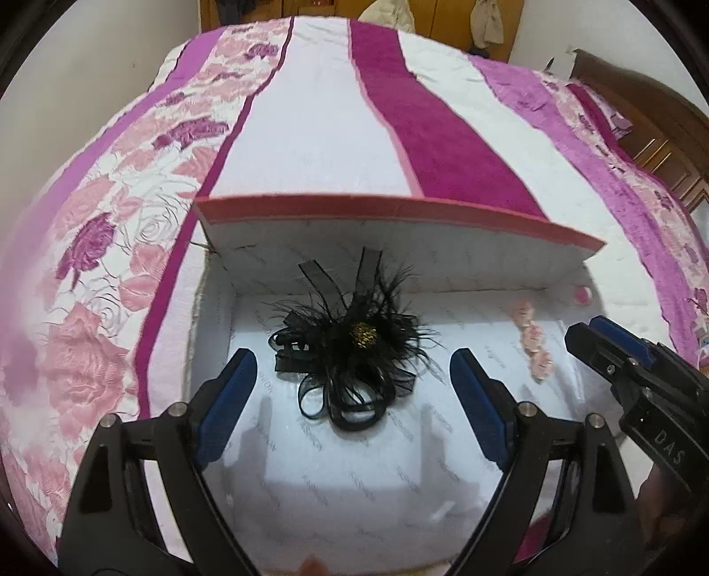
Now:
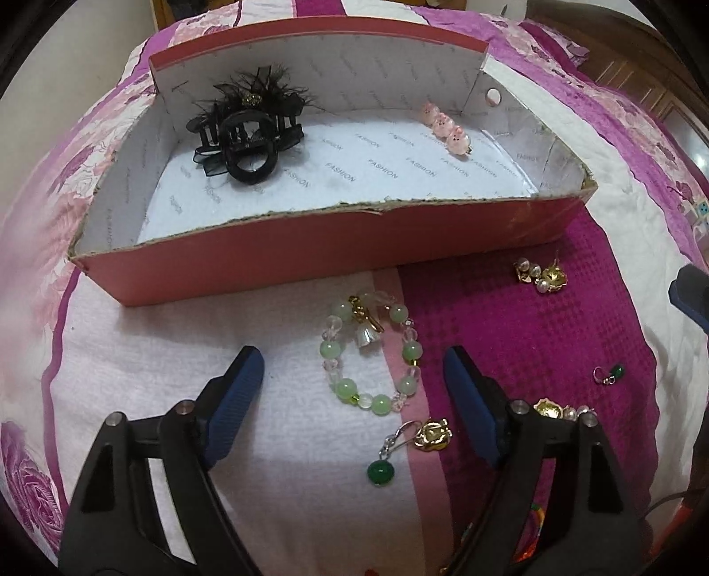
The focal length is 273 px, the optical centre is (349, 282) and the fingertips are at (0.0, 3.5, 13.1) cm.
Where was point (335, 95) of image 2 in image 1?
[439, 277]
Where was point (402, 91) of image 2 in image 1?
[501, 276]
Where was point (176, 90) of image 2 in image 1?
[239, 250]
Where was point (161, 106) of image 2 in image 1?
[218, 264]
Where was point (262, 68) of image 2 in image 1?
[368, 251]
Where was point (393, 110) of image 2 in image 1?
[488, 292]
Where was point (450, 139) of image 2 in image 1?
[536, 361]
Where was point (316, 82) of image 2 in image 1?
[423, 266]
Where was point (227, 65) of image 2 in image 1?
[320, 237]
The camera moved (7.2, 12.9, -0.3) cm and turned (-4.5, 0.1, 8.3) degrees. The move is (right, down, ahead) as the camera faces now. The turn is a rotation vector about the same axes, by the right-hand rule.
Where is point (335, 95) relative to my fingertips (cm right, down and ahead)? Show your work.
In image 1: (439, 277)
Lens distortion: too large to triangulate
Depth by eye ≈ 18.6 cm
Right of the camera ≈ -1.2 cm
Down from the camera ≈ -15.4 cm
From the fingertips = (right, down, depth) - fingertips = (-1.2, -15.4, 18.6) - (0.0, 3.5, 13.1) = (-1.2, -18.9, 5.5) cm
Would closing now pinch that exact spot? no
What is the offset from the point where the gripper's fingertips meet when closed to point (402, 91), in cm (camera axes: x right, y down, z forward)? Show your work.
In image 1: (501, 276)
Lens distortion: too large to triangulate
Depth by eye ≈ 19.1 cm
Right of the camera ≈ 4.5 cm
Down from the camera ≈ -16.5 cm
From the fingertips = (right, down, depth) - fingertips = (4.5, -16.5, 19.1) - (0.0, 3.5, 13.1) = (4.5, -20.0, 6.0) cm
Would closing now pinch that exact spot? no
